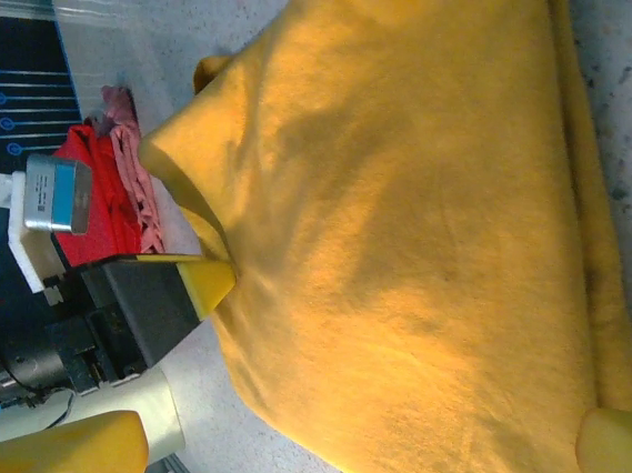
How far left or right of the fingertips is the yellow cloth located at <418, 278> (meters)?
Right 0.019 m.

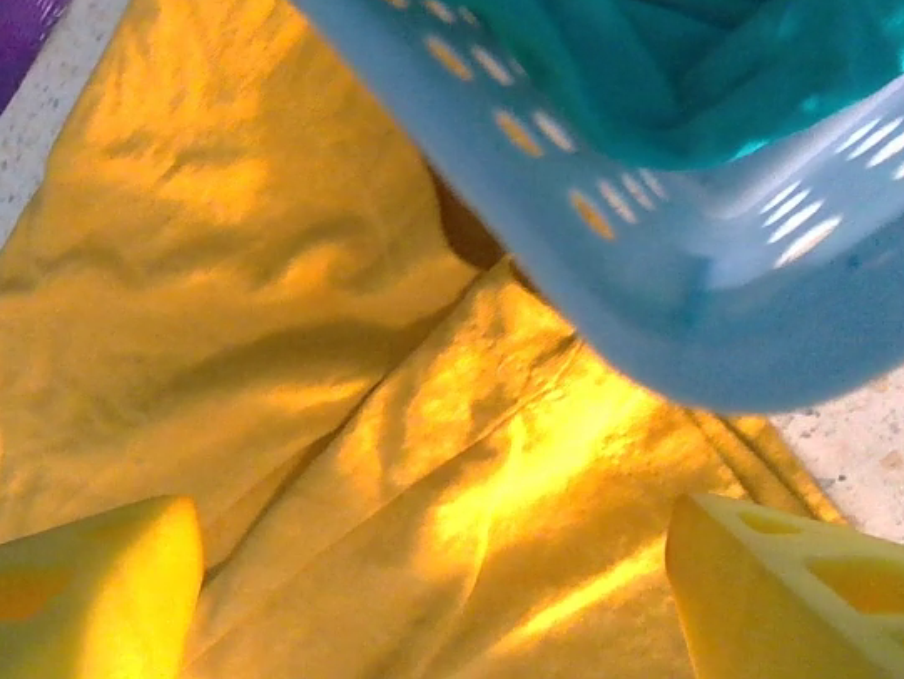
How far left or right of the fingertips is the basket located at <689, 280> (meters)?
Right 0.035 m.

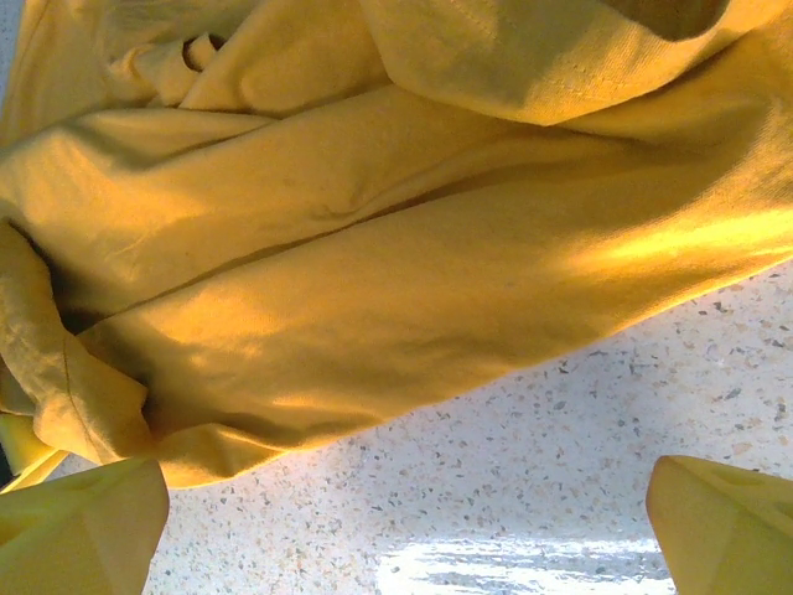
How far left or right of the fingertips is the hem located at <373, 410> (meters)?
Left 0.012 m.

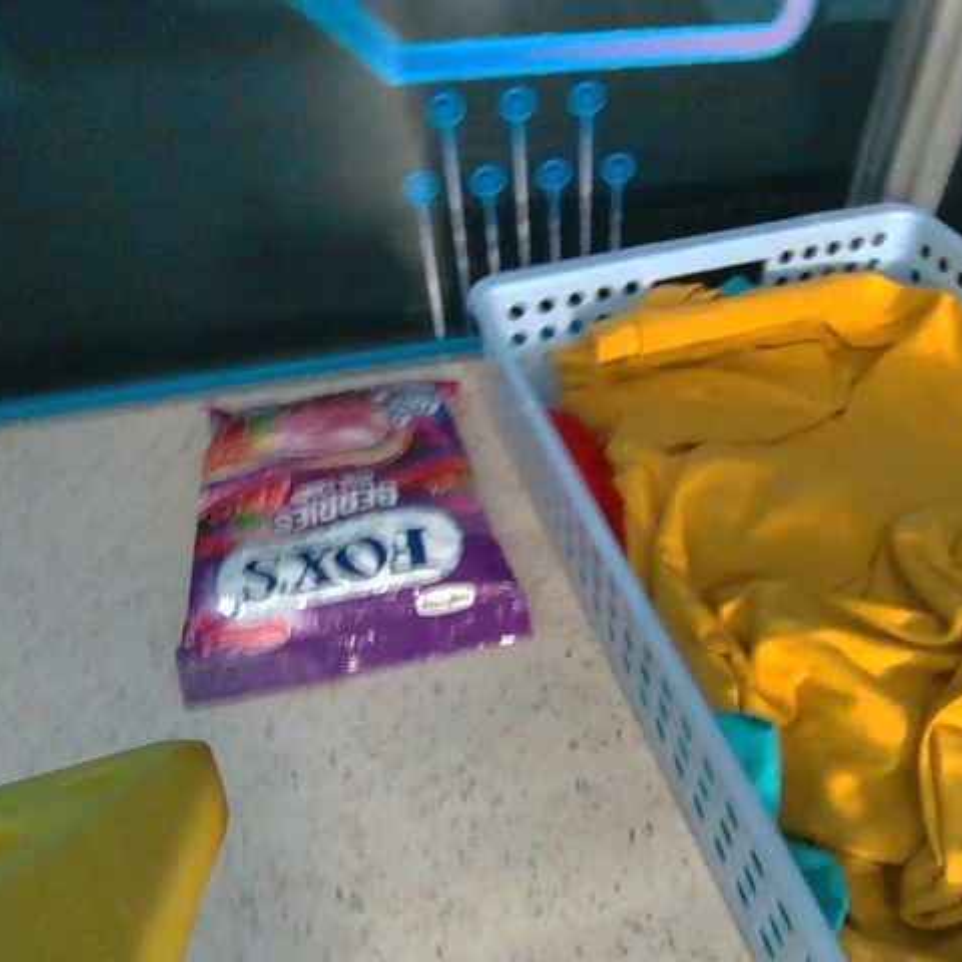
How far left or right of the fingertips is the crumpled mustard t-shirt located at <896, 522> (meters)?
Right 0.105 m.

